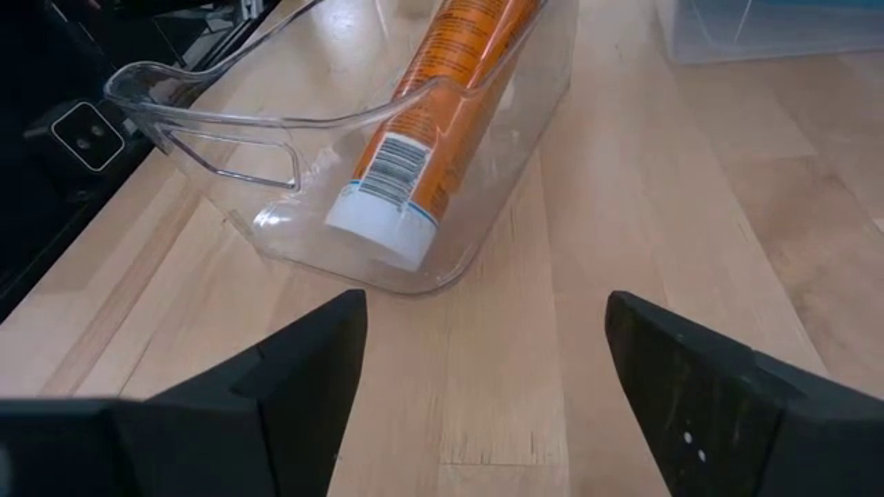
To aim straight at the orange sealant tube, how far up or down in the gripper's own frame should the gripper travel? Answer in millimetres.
7 millimeters up
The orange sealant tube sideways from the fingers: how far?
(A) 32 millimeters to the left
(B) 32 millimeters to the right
(A)
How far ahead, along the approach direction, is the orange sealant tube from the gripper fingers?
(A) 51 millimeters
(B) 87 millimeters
(B)
